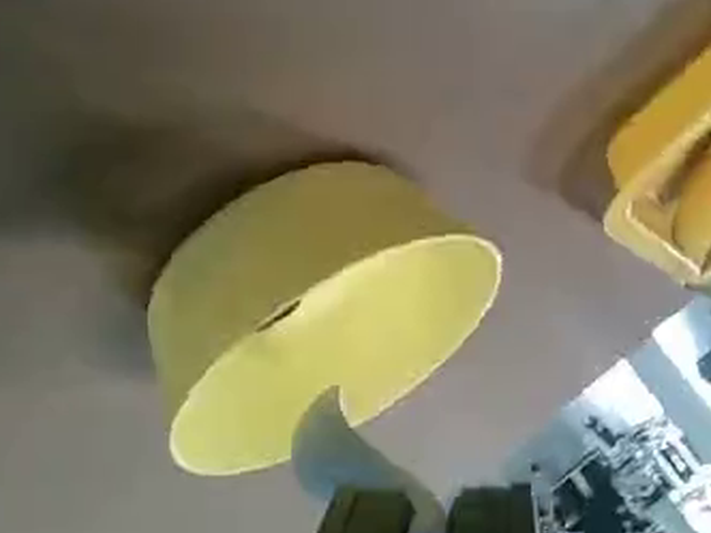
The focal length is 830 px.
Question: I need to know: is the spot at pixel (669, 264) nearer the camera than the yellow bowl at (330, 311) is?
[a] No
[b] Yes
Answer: a

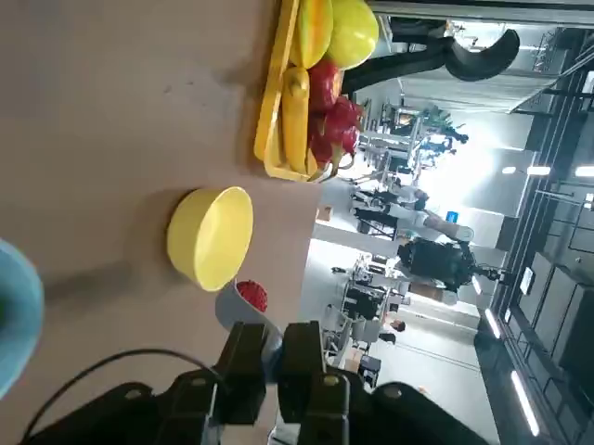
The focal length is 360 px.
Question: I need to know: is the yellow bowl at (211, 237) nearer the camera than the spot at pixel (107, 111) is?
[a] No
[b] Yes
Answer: a

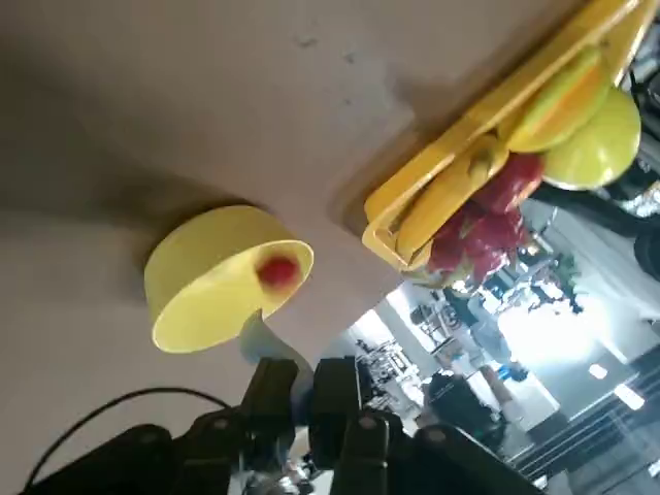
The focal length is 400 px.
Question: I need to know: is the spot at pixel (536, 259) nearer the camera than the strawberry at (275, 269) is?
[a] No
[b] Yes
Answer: a

